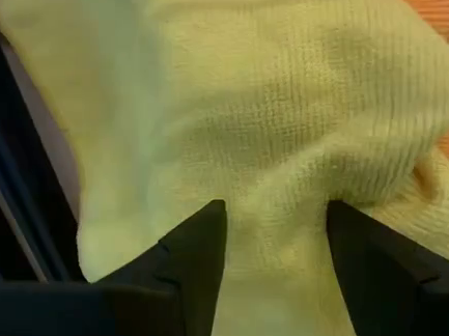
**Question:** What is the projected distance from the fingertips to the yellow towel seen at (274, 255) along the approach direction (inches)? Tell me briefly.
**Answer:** Around 0.2 inches to go.

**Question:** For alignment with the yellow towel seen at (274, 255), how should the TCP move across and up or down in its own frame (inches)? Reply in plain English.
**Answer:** 0.1 inches left and 0.7 inches down to line up with the yellow towel seen at (274, 255).

